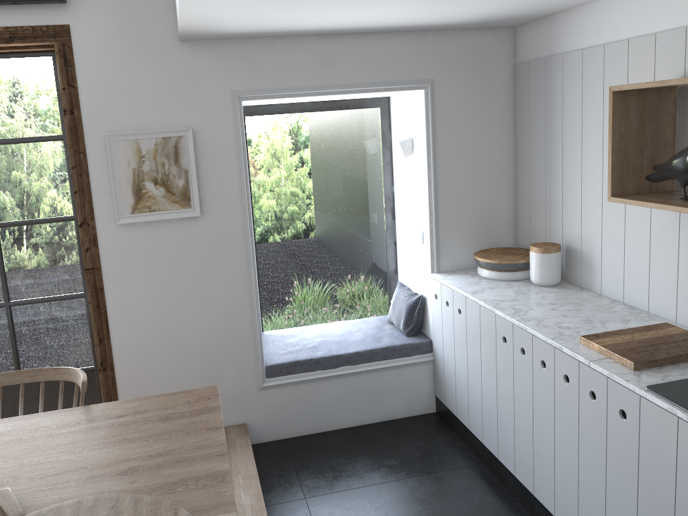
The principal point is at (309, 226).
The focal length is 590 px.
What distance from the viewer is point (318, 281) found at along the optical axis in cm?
404

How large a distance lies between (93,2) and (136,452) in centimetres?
222

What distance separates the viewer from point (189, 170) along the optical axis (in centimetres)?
315

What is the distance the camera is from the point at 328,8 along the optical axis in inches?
98.3

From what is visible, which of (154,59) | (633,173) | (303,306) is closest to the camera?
(633,173)

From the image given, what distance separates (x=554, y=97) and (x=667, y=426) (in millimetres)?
1842

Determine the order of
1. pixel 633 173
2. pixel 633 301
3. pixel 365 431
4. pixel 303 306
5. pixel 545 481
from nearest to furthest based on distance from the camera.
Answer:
pixel 633 173
pixel 545 481
pixel 633 301
pixel 365 431
pixel 303 306

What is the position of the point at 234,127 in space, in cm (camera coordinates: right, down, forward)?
(-41, -53, 319)

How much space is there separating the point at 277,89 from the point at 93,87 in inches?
37.2

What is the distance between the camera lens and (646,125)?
2351 mm

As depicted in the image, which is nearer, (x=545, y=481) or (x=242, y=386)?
(x=545, y=481)

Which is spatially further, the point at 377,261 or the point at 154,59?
the point at 377,261

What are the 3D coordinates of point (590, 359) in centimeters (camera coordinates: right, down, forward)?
(104, 49, 219)

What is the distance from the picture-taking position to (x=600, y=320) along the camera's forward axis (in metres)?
2.57

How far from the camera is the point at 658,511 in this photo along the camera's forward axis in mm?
1904

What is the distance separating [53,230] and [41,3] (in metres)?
1.15

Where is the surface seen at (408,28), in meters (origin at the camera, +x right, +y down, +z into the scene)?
(0.53, -1.07, 3.21)

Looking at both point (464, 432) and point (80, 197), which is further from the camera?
point (464, 432)

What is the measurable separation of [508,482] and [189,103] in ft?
8.14

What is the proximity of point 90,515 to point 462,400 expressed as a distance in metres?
2.31

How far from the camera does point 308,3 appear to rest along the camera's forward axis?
2.36 meters

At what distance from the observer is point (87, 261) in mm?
3123

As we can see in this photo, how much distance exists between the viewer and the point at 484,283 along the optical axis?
128 inches
